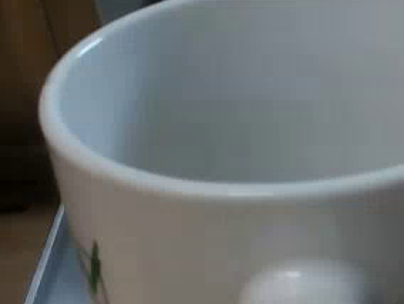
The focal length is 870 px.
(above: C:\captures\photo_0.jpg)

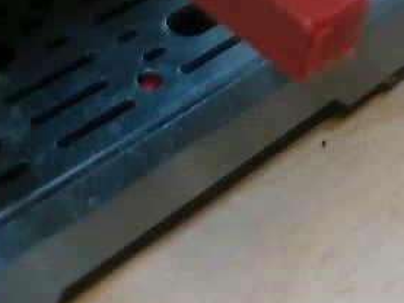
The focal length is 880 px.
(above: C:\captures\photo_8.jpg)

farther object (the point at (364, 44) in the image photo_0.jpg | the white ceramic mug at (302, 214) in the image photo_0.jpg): The point at (364, 44) in the image photo_0.jpg
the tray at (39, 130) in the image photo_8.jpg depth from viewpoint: 33.7 cm
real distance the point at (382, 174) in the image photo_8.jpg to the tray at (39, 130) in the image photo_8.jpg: 15.8 cm
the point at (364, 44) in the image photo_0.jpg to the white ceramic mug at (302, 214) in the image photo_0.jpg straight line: 6.9 cm
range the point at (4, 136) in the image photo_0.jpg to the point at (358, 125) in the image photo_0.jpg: 19.9 cm
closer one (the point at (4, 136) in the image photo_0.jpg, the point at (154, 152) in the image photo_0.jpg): The point at (154, 152) in the image photo_0.jpg
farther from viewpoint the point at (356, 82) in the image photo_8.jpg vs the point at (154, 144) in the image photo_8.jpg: The point at (356, 82) in the image photo_8.jpg
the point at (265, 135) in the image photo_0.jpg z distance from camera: 18.0 cm
